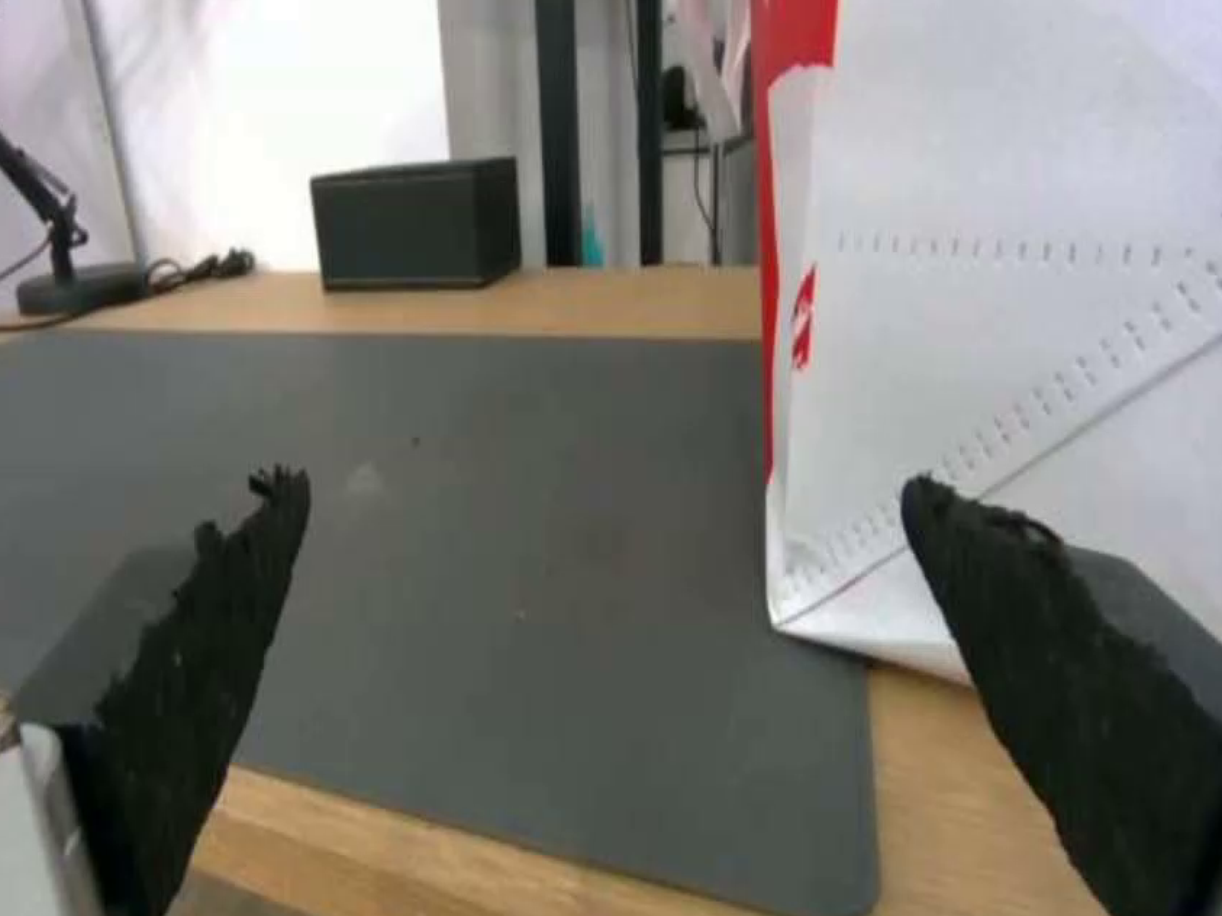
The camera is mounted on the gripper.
What is the true length of the black box, not its size in pixels, in centimeters?
22.7 centimetres.
What's the camera depth reading for the bag, in centimeters?
17.5 centimetres.
What is the distance between the camera and the black box, in centimeters?
74.4 centimetres.
